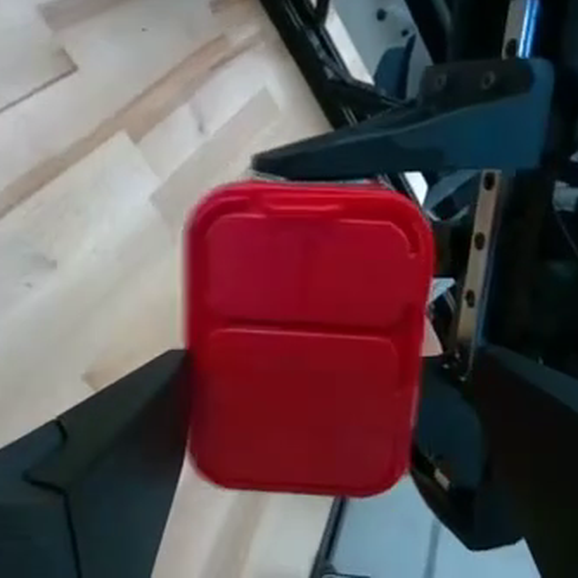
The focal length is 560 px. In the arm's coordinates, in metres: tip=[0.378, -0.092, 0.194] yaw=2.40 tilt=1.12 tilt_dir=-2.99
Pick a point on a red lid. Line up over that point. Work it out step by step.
Red lid: pixel (307, 329)
Going straight down, the gripper lands at: (336, 369)
Offset right in the picture: about -0.009 m
Offset up in the picture: about 0.007 m
Picture right, in the arm's axes = (cos(yaw), sin(yaw)) = (cos(2.40), sin(2.40)) = (-0.737, 0.675)
Picture up, in the arm's axes = (-sin(yaw), cos(yaw)) = (-0.675, -0.737)
Move = offset right * picture right + offset up * picture up = -0.009 * (-0.737, 0.675) + 0.007 * (-0.675, -0.737) = (0.002, -0.011) m
Goal = tip + move = (0.378, -0.092) + (0.002, -0.011) = (0.380, -0.103) m
Length of the move = sqrt(0.002^2 + (-0.011)^2) = 0.011 m
Lined up before moving (within 0.02 m)? 0.011 < 0.02, so yes
